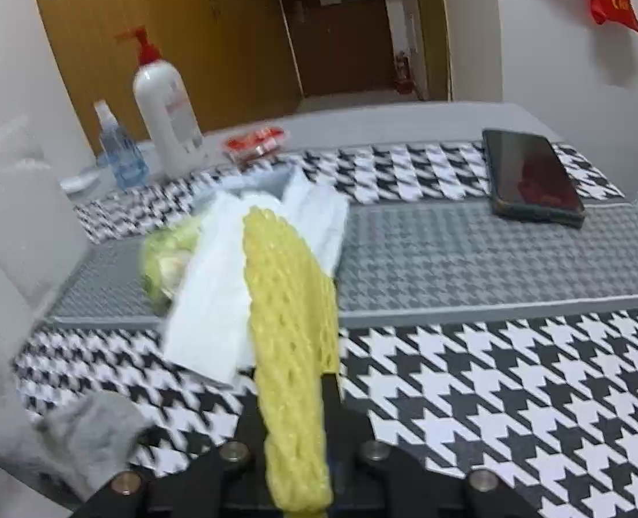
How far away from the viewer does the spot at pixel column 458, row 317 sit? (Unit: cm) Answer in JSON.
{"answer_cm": 17.6}
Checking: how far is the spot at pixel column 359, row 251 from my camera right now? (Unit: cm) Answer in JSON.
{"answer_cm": 23.3}
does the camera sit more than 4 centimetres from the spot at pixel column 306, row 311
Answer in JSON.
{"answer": true}
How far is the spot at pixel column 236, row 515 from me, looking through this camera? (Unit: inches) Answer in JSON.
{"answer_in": 2.4}
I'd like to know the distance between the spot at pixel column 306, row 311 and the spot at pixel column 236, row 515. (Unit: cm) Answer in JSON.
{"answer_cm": 6.2}
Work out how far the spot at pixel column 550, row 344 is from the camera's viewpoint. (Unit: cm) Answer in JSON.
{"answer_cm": 14.9}
